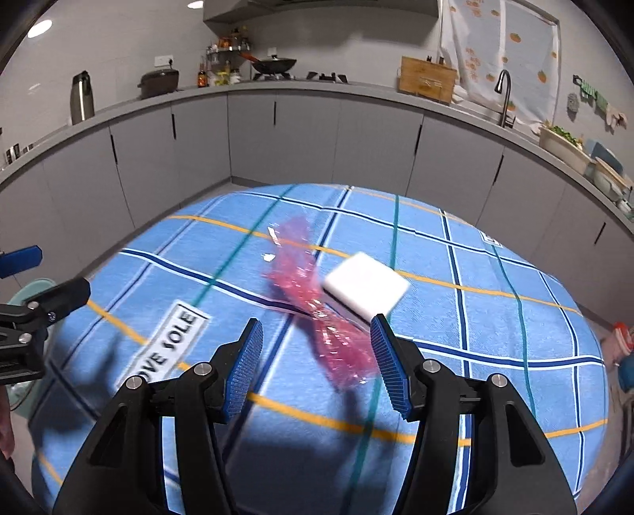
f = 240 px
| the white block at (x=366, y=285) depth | 0.19 metres |
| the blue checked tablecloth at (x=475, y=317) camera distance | 0.20 metres |
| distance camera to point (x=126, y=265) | 0.21 metres |
